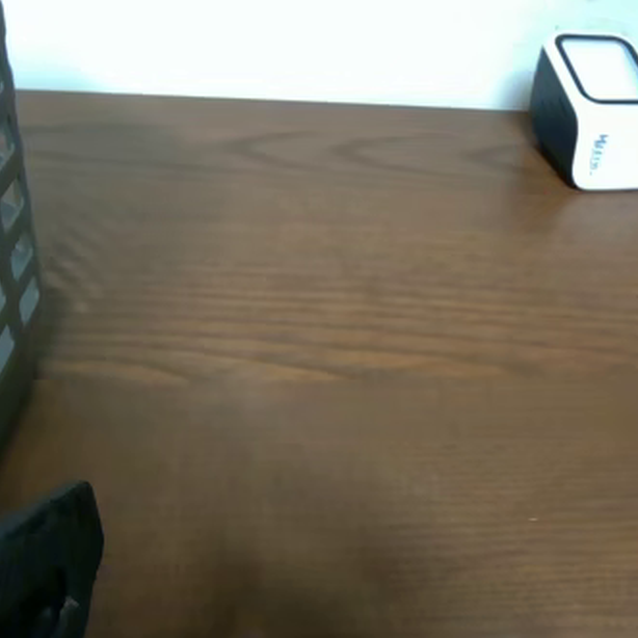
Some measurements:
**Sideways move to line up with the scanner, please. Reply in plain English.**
Best guess: 0.155 metres right.

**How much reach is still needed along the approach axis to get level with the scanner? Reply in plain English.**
About 0.400 metres along the axis.

